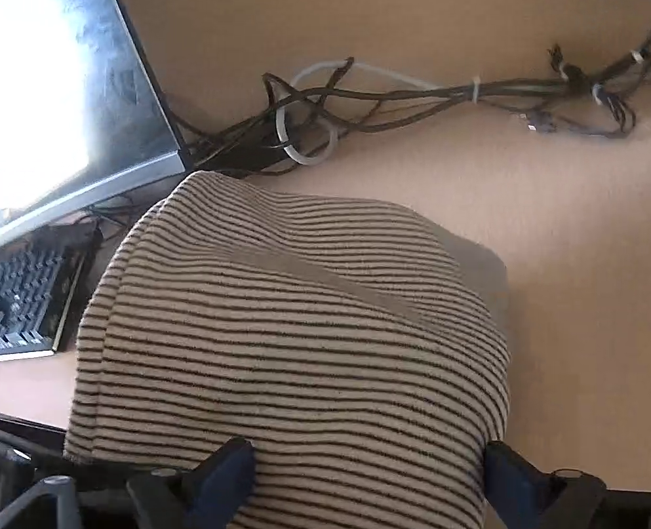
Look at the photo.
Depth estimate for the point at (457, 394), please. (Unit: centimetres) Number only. 12.5
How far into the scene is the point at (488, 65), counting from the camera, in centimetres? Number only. 42.0
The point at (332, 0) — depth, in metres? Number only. 0.422
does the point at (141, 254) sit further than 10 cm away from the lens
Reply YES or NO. YES.
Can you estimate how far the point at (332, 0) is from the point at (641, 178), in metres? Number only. 0.314
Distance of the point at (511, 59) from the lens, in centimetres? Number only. 41.0
